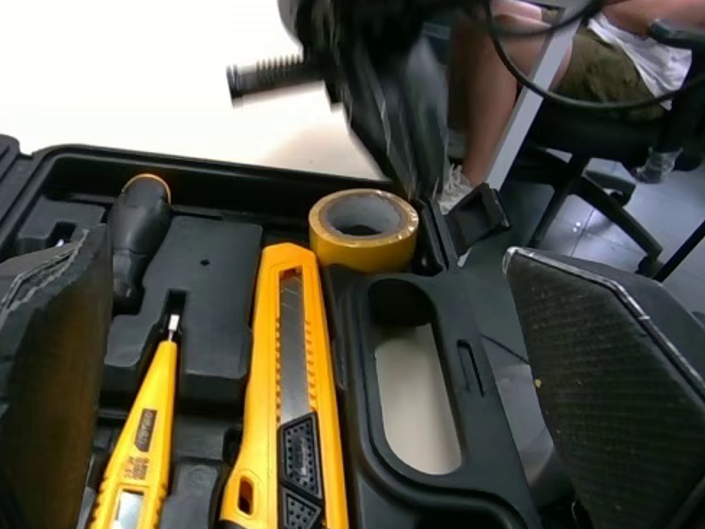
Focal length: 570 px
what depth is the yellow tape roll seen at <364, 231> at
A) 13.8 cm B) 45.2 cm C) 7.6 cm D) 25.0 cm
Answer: D
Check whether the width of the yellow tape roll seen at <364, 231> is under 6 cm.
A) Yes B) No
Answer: A
